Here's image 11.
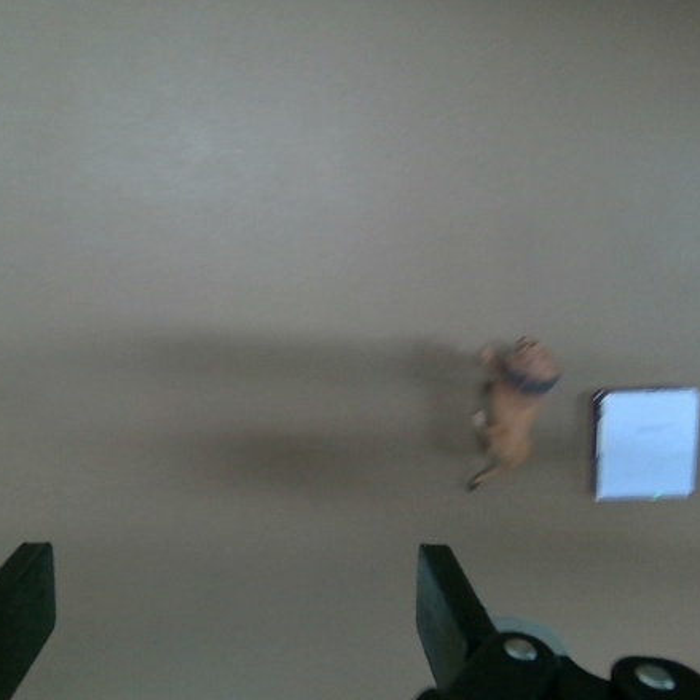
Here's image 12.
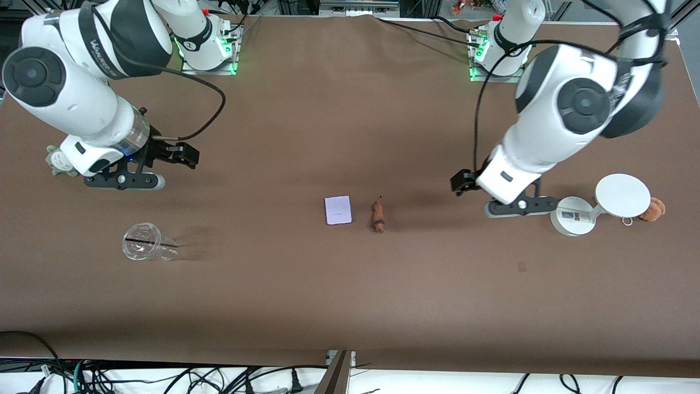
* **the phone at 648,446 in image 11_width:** 84 millimeters
